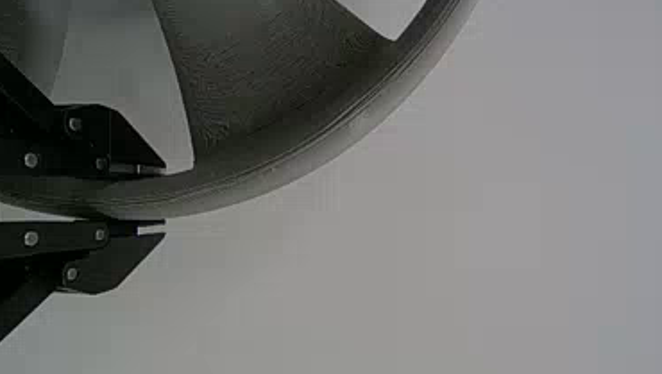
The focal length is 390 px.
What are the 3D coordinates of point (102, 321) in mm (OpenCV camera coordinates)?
(-135, 80, 221)

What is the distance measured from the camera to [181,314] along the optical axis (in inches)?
8.72

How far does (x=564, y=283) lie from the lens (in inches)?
8.81

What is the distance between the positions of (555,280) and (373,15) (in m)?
0.185

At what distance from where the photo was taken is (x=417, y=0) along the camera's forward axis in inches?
8.83

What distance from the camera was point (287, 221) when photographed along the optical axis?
223 mm

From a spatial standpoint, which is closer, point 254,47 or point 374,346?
point 254,47

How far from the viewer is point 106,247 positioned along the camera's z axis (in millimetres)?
119

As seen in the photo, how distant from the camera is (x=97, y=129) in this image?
0.118 metres

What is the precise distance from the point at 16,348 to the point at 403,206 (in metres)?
0.245

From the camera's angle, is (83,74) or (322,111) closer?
(322,111)

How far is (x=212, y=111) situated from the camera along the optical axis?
13.7 centimetres

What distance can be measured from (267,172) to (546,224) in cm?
17.9

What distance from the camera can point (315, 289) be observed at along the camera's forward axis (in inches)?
8.75

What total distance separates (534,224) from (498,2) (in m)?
0.129

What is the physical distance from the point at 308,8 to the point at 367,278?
0.481ft

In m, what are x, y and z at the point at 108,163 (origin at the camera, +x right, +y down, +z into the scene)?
(-0.072, -0.008, 0.123)

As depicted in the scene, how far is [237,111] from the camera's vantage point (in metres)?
0.136

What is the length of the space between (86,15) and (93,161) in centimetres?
15.6

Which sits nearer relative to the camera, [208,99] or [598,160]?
[208,99]

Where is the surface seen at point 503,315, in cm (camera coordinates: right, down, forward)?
(10.0, 7.5, 22.3)
